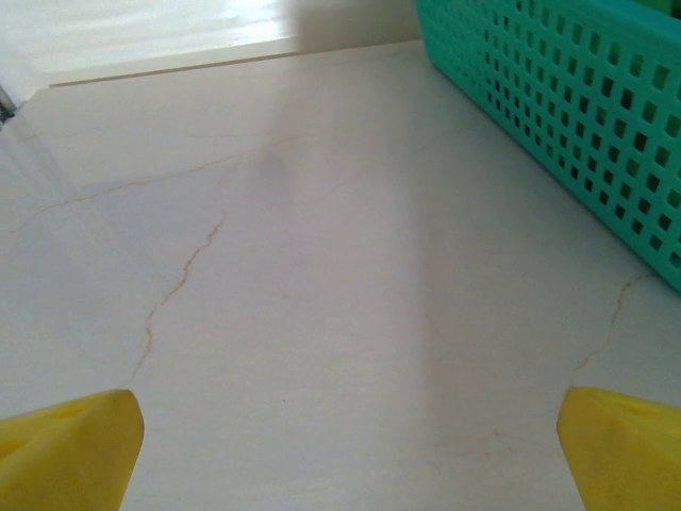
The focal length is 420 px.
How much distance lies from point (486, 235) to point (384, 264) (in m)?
0.056

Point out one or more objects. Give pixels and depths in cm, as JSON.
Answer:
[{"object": "basket wall", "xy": [575, 96], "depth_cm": 18.2}]

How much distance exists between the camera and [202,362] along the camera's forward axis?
183 mm

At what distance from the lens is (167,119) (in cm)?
33.5

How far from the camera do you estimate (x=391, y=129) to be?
292mm

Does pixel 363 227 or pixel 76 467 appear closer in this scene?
pixel 76 467

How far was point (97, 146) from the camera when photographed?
1.047ft

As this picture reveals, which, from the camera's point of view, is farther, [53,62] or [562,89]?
[53,62]

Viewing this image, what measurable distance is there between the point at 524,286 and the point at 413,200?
3.10 inches

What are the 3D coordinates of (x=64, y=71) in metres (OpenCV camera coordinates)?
(-0.268, -0.177, 0.401)

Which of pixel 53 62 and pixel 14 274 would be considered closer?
pixel 14 274

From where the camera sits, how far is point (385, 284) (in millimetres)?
201

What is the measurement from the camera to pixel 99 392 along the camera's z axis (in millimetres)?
178

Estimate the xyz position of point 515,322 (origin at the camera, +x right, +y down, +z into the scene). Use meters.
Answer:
(0.076, 0.029, 0.181)

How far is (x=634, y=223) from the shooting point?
185 millimetres

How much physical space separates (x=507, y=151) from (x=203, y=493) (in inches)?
9.52

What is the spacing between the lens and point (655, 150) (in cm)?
15.4

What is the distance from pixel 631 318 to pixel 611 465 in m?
0.125
